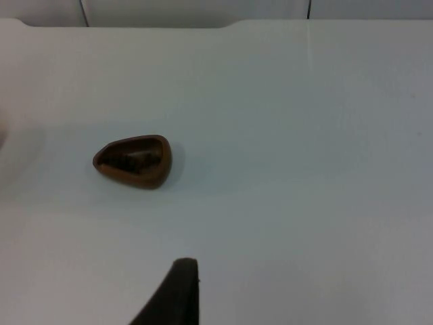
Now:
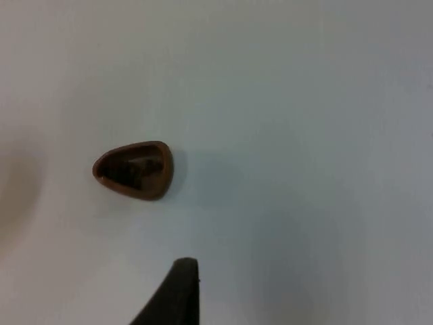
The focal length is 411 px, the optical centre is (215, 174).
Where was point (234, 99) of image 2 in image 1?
[230, 110]
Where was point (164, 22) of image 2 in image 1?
[168, 54]
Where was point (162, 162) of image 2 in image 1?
[160, 154]
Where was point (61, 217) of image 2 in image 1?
[57, 202]
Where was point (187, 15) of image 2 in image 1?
[189, 50]
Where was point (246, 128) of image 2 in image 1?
[241, 132]
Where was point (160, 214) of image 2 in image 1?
[155, 200]
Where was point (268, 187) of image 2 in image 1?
[262, 179]
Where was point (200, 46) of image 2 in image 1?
[200, 71]
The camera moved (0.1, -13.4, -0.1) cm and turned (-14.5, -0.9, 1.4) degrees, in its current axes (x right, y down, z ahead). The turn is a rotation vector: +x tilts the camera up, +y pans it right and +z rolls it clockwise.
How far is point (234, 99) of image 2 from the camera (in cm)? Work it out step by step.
In image 1: (230, 110)
Lens distortion: small
Without the rotation = (230, 110) rotated by (14.5, 0.9, -1.4) degrees = (235, -4)
Parallax in y = -4 - 99 = -103 px
Pixels from centre = -4 - 174 = -178 px
Depth = (focal length * move down - pixels from centre * move ahead) / parallax = (411 * (-13.4) - (-178) * (-0.1)) / (-103) = (-5507.4 - 17.8) / (-103) = -5525.2 / (-103) = 53.6 cm
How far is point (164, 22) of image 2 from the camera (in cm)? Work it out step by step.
In image 1: (168, 54)
Lens distortion: small
Without the rotation = (168, 54) rotated by (14.5, 0.9, -1.4) degrees = (165, -69)
Parallax in y = -69 - 22 = -91 px
Pixels from centre = -69 - 174 = -243 px
Depth = (focal length * move down - pixels from centre * move ahead) / parallax = (411 * (-13.4) - (-243) * (-0.1)) / (-91) = (-5507.4 - 24.3) / (-91) = -5531.7 / (-91) = 60.8 cm
